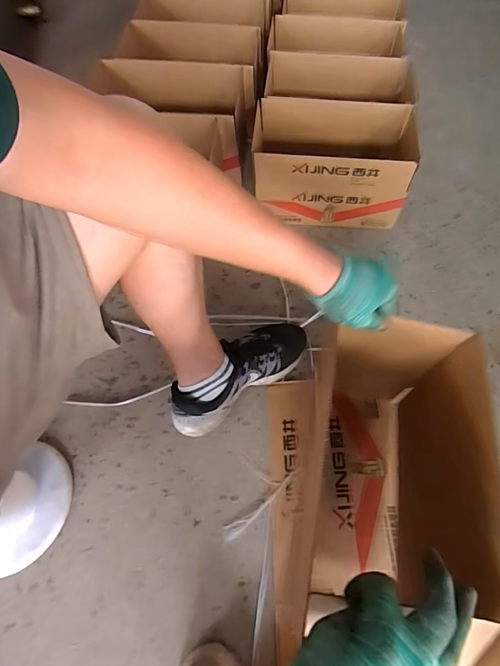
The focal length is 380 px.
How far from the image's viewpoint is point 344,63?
2.770 ft

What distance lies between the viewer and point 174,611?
644 millimetres

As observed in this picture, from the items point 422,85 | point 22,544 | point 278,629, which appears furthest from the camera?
point 422,85

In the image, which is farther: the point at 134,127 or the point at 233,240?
the point at 233,240

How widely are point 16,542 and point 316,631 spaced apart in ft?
1.815

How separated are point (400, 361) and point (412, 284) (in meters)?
0.349

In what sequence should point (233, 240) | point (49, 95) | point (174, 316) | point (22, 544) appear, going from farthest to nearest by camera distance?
point (22, 544)
point (174, 316)
point (233, 240)
point (49, 95)

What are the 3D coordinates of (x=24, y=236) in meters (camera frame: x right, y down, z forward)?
(-0.207, -0.093, 0.369)

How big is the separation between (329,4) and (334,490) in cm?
127.7

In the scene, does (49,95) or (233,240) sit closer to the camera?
(49,95)

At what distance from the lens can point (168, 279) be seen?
49.2 centimetres

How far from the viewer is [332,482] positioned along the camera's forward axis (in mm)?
696

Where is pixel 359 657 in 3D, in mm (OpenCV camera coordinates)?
(76, 216, 281)

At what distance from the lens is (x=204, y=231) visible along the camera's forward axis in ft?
1.085

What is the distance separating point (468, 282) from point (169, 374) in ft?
2.278

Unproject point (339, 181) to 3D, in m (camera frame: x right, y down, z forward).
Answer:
(0.194, -0.329, 0.766)

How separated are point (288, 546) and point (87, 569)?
31.7 cm

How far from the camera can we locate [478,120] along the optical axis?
1.048 meters

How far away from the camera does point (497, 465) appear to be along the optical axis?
40.2 cm

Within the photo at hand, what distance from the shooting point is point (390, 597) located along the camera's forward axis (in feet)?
1.010

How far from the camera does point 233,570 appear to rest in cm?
66.0

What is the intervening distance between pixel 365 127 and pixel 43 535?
0.996 m

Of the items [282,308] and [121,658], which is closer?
[121,658]
